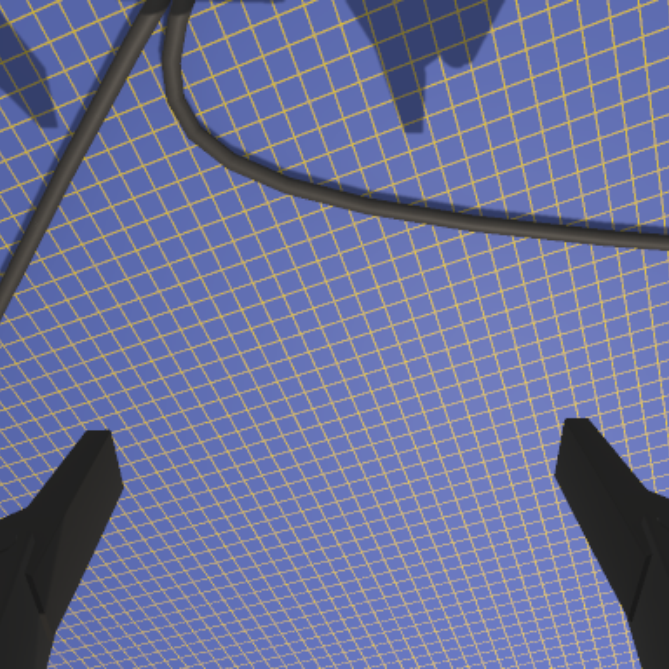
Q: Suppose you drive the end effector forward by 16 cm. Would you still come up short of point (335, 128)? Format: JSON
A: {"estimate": false}
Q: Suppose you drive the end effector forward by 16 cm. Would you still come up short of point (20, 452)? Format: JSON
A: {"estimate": false}
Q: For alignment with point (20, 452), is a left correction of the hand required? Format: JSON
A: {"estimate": true}
